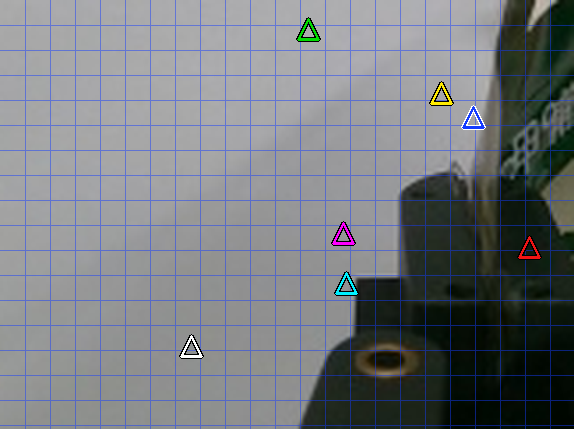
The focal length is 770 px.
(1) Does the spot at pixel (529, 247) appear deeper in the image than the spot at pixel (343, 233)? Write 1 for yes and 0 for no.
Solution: 0
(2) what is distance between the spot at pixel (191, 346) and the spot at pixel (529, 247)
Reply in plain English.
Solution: Somewhere around 165 millimeters.
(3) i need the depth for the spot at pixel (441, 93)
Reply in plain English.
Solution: The depth is 295 millimeters.
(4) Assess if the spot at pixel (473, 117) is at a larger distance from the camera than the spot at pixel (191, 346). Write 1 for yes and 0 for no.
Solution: 1
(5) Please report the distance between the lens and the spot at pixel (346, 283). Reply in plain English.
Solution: It's roughly 248 millimeters from the lens.
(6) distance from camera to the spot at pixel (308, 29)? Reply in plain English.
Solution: Depth: 323 millimeters.
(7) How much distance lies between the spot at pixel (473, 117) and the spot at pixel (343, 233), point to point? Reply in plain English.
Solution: Around 73 millimeters, point to point.
